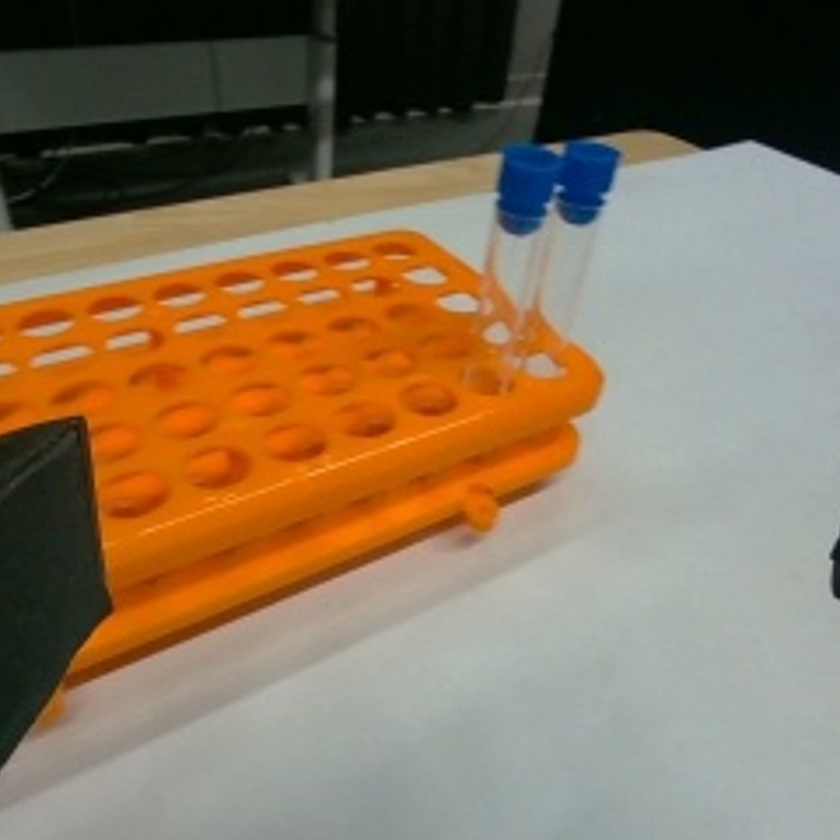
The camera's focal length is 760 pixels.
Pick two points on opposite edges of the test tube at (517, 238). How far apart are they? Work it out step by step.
Real size ≈ 7.3 cm
Edges: (490, 388), (534, 144)
Size in the image = √((534 − 490)² + (388 − 144)²) = 248 px
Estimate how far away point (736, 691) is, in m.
0.217
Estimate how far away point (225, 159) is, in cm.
209.7
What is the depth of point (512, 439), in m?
0.239
